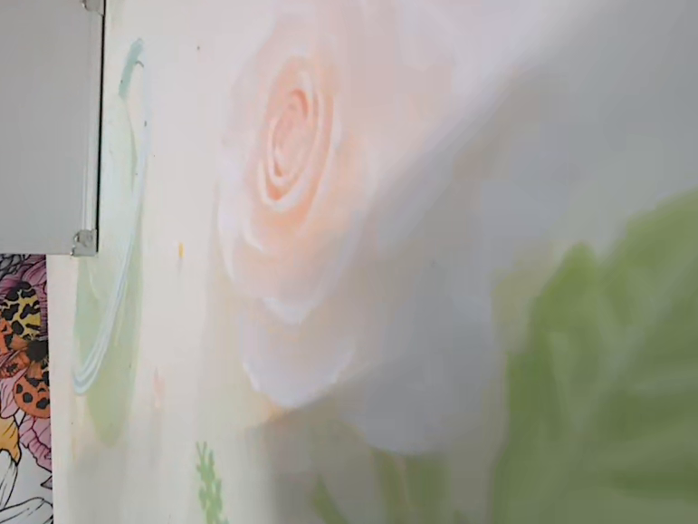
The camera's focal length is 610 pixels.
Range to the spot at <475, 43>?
10.8 cm

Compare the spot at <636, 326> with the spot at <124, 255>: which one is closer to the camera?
The spot at <636, 326>

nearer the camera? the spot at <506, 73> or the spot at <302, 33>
The spot at <506, 73>

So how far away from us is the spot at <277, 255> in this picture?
16.3 cm

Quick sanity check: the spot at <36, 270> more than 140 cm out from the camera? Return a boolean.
False

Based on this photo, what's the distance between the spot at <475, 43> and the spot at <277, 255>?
7.4 cm

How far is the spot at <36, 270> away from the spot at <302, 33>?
62.9 cm

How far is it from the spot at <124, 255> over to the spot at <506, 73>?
24.9 cm

